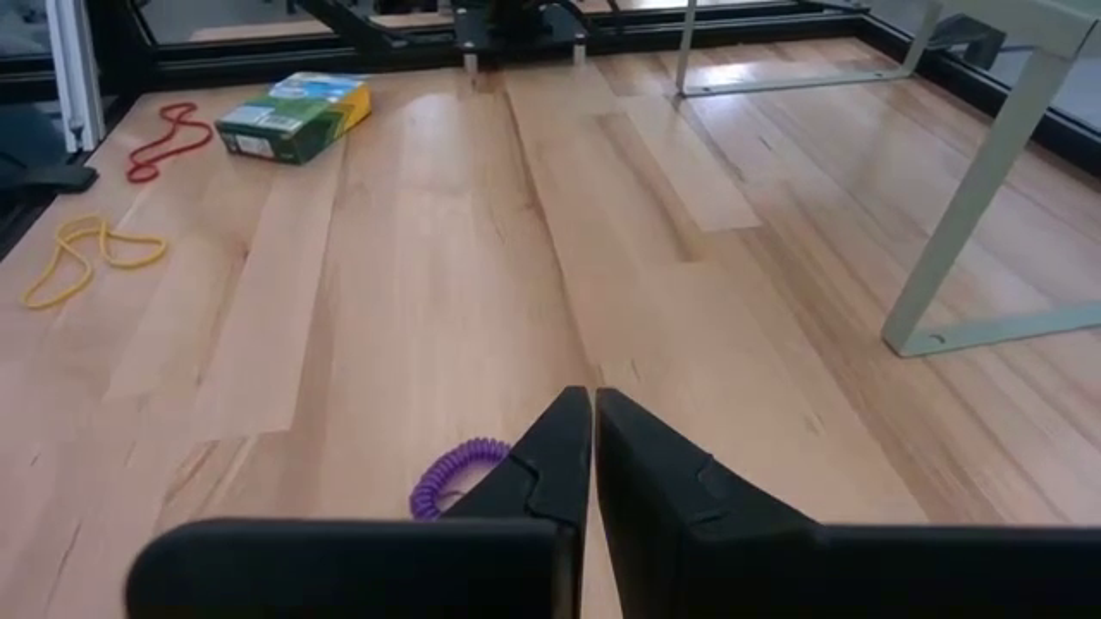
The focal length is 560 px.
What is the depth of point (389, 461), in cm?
23.4
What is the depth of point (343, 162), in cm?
41.6
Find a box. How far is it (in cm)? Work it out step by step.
Pixel: (293, 121)
Edges: (239, 154), (365, 79)
Span in pixels = √((365 - 239)² + (154 - 79)²) = 147 px
Actual span ≈ 11.7 cm
Distance from the camera = focal length · actual span / span in pixels = 560 · 11.7 / 147 = 44.6 cm
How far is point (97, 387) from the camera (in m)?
0.265
